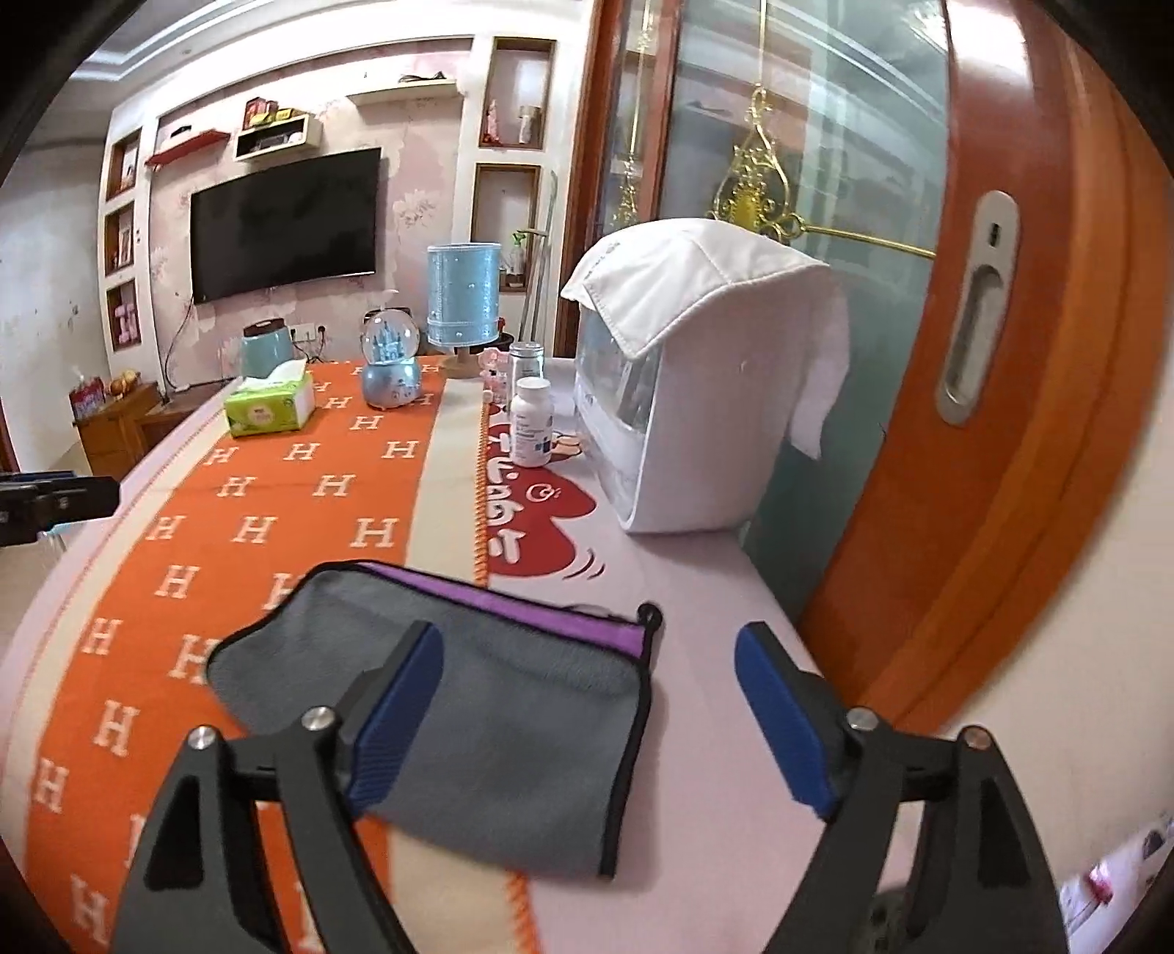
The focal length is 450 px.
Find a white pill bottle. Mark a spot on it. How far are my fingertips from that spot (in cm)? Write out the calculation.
Where the fingertips would meet: at (592, 628), depth ≈ 12.9 cm
White pill bottle: at (532, 412), depth ≈ 50.2 cm
Forward = object depth − fingertip depth = 50.2 − 12.9 = 37.3 cm
Right of the fingertips ≈ -6.5 cm
Down from the fingertips ≈ -14.2 cm
Distance = √(forward² + right² + down²) = √(37.3² + (-6.5)² + (-14.2)²) = 40.4 cm
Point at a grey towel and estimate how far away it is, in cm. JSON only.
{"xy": [515, 773], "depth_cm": 22.5}
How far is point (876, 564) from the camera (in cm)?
29.2
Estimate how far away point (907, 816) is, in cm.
20.4
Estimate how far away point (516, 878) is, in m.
0.179
